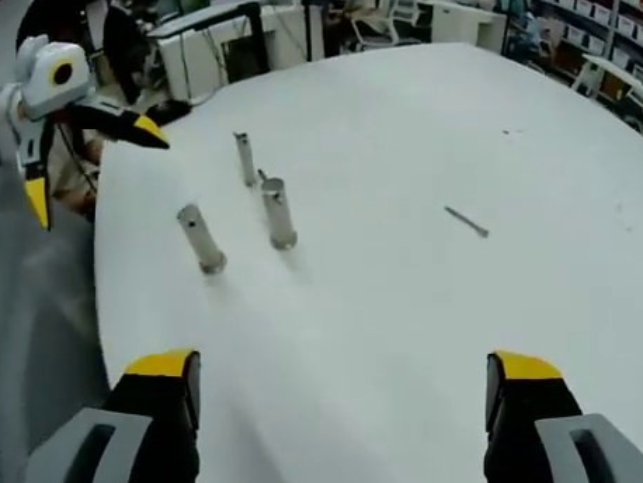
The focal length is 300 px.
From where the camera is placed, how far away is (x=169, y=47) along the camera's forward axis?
1.502 m

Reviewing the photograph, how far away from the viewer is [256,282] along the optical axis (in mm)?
244

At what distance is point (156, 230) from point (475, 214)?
1.121 ft

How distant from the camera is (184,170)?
362 mm

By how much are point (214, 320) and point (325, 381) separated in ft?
0.328

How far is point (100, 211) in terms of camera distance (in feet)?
1.070

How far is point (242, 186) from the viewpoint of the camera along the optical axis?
32.8 cm

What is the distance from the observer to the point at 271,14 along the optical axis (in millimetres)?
1576

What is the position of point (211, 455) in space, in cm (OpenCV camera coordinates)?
(-7.6, 14.7, 15.4)

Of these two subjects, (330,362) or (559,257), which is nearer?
(330,362)

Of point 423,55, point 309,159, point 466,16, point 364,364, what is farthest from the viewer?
point 466,16

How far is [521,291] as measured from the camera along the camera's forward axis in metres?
0.215

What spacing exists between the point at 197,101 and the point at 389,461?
0.643 meters

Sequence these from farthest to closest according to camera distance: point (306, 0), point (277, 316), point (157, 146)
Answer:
1. point (306, 0)
2. point (157, 146)
3. point (277, 316)

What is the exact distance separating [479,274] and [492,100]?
0.433 m

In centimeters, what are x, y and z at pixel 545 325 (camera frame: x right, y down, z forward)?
(18.6, 7.4, 19.1)

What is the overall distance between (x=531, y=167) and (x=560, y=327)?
0.784ft

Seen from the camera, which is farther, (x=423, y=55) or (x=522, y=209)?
(x=423, y=55)

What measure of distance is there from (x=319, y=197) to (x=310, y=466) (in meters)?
0.246

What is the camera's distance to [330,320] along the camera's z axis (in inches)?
8.60

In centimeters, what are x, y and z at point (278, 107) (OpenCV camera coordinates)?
(-7.4, -22.5, 46.2)

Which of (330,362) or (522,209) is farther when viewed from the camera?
(522,209)

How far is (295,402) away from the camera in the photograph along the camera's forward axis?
18.0cm
